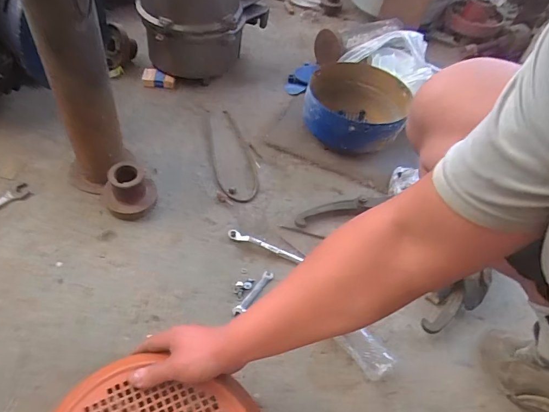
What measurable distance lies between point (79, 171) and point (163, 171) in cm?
19.5

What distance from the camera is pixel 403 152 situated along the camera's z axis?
103.9 centimetres

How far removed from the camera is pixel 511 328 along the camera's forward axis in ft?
2.546

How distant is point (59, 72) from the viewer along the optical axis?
64.0cm

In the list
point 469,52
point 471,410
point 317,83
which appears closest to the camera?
point 471,410

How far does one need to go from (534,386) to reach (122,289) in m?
0.725

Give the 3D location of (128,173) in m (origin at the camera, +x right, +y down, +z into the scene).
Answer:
(-0.313, -0.070, 0.788)

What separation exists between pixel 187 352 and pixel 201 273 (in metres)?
0.318

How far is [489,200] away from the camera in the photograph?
32.2cm

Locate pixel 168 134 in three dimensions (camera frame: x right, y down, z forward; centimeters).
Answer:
(-29.2, -19.0, 102.2)

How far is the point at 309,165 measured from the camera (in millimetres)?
1040

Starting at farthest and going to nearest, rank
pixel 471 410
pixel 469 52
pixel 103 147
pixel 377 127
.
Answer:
pixel 469 52 → pixel 377 127 → pixel 103 147 → pixel 471 410

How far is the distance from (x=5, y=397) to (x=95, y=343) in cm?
15.4

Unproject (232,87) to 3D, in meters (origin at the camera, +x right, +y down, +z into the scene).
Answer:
(-0.133, -0.353, 1.173)

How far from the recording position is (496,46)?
142.5 centimetres

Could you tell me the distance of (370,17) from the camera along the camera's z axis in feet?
4.642

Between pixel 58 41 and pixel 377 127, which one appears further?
pixel 377 127

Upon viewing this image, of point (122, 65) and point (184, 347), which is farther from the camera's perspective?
point (122, 65)

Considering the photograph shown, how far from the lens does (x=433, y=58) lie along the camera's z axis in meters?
1.360

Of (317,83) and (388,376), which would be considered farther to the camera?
(317,83)

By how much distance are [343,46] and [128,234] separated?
2.827 ft

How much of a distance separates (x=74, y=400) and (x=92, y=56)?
1.842 ft

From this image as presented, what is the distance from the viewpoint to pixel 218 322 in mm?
715
